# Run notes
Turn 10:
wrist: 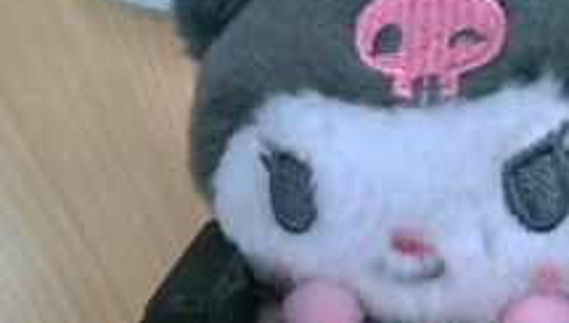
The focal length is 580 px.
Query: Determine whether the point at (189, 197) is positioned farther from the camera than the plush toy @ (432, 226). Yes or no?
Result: Yes
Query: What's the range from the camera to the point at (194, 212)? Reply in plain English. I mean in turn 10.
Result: The camera depth at the point at (194, 212) is 33 centimetres.
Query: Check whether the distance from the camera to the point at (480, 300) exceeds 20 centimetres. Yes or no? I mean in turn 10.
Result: No
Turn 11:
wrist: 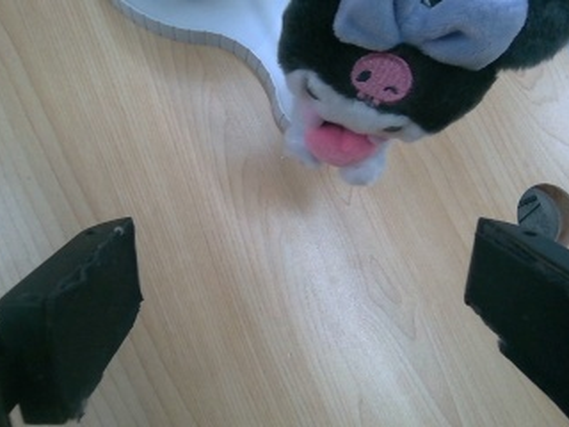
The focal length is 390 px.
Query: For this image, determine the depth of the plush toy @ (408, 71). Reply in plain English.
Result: The camera depth at the plush toy @ (408, 71) is 12 centimetres.
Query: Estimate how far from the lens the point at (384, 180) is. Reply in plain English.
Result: The point at (384, 180) lies at roughly 27 centimetres from the camera.
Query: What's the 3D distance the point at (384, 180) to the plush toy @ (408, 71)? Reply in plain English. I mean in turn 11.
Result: A string stretched from the point at (384, 180) to the plush toy @ (408, 71) would measure 15 centimetres.
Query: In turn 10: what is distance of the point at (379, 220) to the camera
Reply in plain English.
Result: The point at (379, 220) lies at roughly 7 centimetres from the camera.
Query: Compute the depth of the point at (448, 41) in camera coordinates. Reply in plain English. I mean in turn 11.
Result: Measured from the camera, the point at (448, 41) is 11 centimetres away.
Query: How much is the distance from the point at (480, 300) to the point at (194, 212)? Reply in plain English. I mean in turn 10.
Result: Taking depth into account, the point at (480, 300) and the point at (194, 212) are 27 centimetres apart.
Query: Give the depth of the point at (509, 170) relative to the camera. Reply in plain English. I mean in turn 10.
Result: Seen from the camera, the point at (509, 170) lies at a depth of 7 centimetres.
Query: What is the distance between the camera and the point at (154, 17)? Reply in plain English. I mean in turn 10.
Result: In camera coordinates, the point at (154, 17) has a depth of 36 centimetres.
